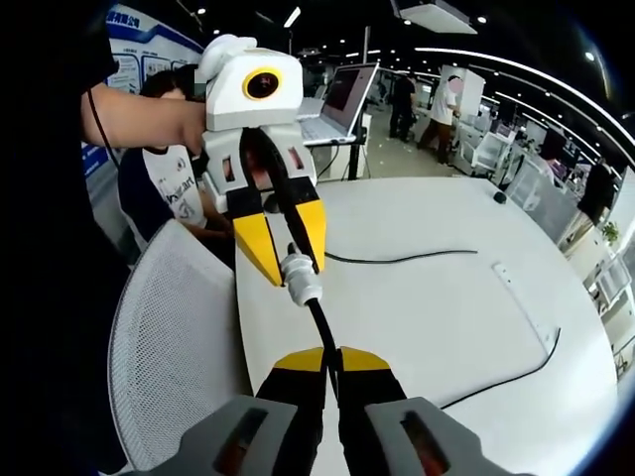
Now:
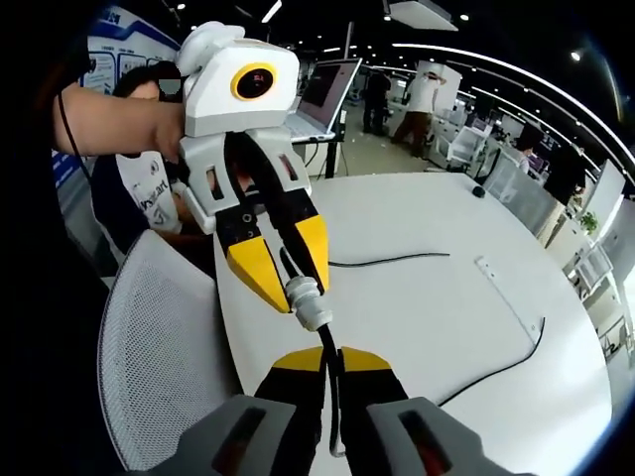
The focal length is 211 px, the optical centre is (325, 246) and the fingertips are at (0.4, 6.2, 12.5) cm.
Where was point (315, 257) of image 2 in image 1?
[311, 237]
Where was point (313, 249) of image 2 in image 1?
[310, 230]
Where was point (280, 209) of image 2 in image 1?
[283, 192]
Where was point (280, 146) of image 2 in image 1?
[290, 140]
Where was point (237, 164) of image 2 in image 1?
[251, 154]
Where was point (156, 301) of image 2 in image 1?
[174, 288]
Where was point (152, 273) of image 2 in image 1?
[172, 259]
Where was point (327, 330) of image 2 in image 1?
[319, 307]
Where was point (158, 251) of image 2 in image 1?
[179, 239]
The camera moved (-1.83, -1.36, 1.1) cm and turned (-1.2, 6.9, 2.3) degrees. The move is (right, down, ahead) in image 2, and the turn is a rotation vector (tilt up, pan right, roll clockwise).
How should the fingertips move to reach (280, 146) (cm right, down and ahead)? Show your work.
Same point in image 1: (290, 140)
Lens distortion: small
With the camera's turn undone = (290, 140) rotated by (1.2, -6.9, -2.3) degrees = (258, 133)
Disparity in x = 258 - 280 = -22 px
Pixels from centre = 258 - 325 = -67 px
Depth = (focal length * move right - pixels from centre * move ahead) / disparity = (211 * (-1.83) - (-67) * 1.1) / (-22) = (-386.13 - (-73.7)) / (-22) = -312.43 / (-22) = 14.2 cm
Right of the camera ~ -3.4 cm
Down from the camera ~ -7.5 cm
From the fingertips = (right, down, depth) - fingertips = (-3.4, -7.5, 14.2) - (0.4, 6.2, 12.5) = (-3.8, -13.7, 1.7) cm
If I closed now, would that point be between the fingertips? no
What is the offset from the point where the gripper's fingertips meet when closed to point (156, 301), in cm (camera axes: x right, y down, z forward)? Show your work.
Same point in image 1: (174, 288)
Lens distortion: too large to triangulate
Depth by eye ~ 20.1 cm
Right of the camera ~ -21.9 cm
Down from the camera ~ 7.2 cm
From the fingertips = (right, down, depth) - fingertips = (-21.9, 7.2, 20.1) - (0.4, 6.2, 12.5) = (-22.3, 1.0, 7.6) cm
If I closed now, would that point be between the fingertips? no
